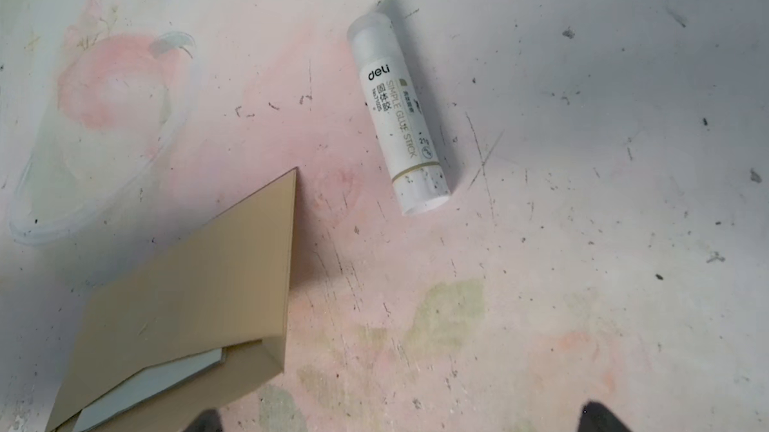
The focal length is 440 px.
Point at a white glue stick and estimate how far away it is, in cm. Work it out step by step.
Position in the image: (412, 163)
Edge pixels: (363, 15), (428, 209)
Span in pixels = sqrt((428 - 363)^2 + (209 - 15)^2) = 205 px
Actual span: about 9.9 cm
Depth = focal length * actual span / span in pixels = 440 * 9.9 / 205 = 21.2 cm
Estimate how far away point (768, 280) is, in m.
0.16
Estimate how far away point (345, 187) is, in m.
0.25
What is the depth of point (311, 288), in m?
0.25
